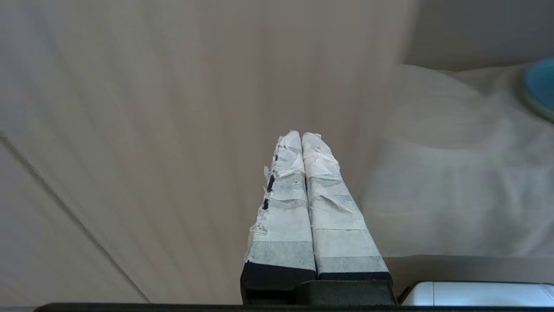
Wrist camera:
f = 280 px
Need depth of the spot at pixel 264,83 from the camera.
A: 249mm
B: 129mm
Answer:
A
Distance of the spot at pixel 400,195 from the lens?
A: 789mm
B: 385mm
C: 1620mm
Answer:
B
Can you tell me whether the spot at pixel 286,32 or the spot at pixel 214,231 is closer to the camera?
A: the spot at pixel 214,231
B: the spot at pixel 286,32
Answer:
B
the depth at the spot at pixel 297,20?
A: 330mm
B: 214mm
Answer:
B
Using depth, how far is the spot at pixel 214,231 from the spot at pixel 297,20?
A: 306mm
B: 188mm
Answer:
A
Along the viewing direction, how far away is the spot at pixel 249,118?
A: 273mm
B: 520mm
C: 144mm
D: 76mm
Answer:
A
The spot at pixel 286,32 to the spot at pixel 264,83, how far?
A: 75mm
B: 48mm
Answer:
B
